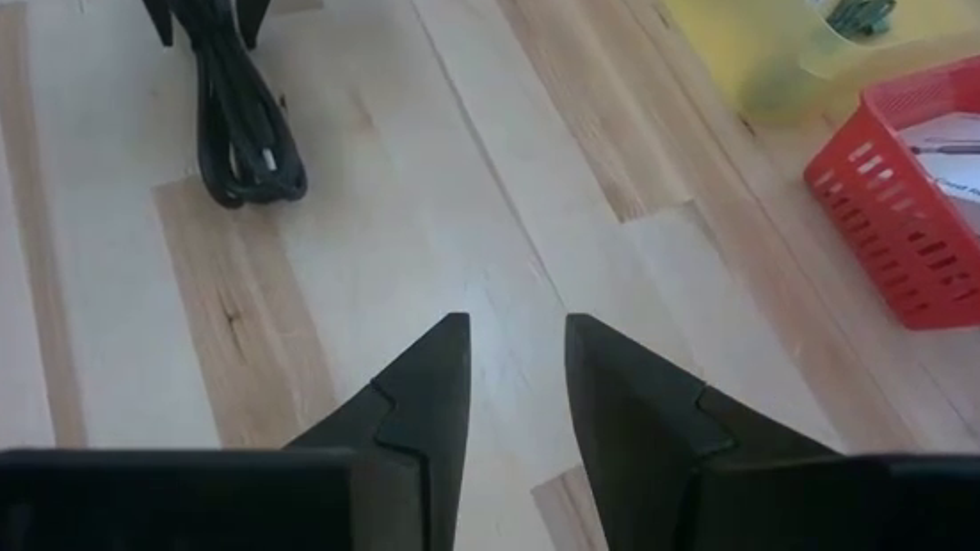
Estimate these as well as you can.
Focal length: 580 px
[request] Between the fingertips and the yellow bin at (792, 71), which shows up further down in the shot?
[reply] The fingertips are further down in the shot.
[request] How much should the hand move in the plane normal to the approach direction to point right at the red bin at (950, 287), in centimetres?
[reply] You'd move 19.3 cm to the right and 4.9 cm down.
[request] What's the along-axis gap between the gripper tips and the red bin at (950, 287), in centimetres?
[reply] That'd be 12.2 cm.
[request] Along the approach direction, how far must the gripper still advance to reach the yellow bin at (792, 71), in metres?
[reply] Estimated 0.182 m.
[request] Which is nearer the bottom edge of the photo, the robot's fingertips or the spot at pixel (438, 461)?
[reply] The spot at pixel (438, 461) is closer to the bottom edge than the robot's fingertips.
